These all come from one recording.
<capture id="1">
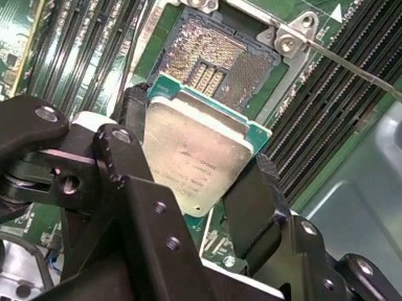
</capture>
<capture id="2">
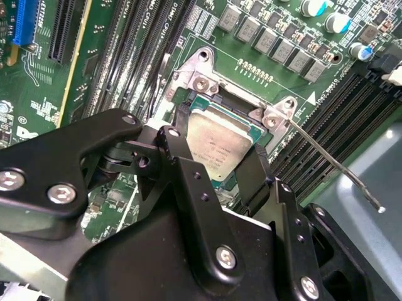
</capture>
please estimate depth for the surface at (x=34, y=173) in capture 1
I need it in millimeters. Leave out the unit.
100
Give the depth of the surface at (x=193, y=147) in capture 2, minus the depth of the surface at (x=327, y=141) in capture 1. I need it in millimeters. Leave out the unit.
-74
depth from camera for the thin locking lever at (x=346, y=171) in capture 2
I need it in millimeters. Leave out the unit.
100
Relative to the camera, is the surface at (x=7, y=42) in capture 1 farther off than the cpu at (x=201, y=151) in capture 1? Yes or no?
yes
